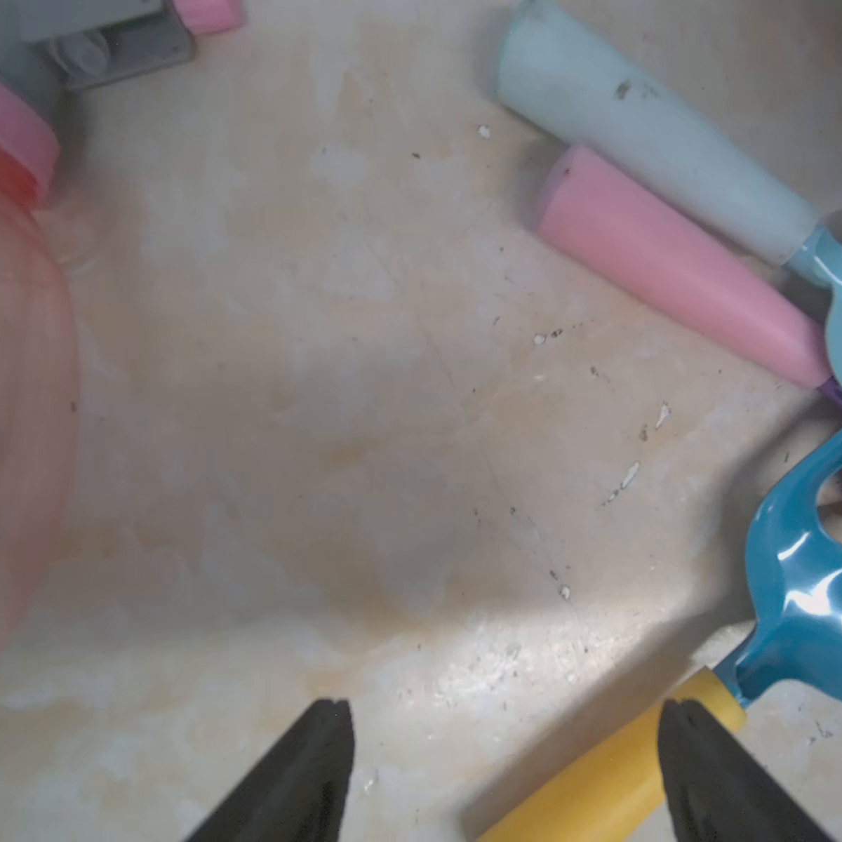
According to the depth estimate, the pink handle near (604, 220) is 0.131 m from the camera.
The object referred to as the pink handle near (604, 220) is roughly 0.101 m long.
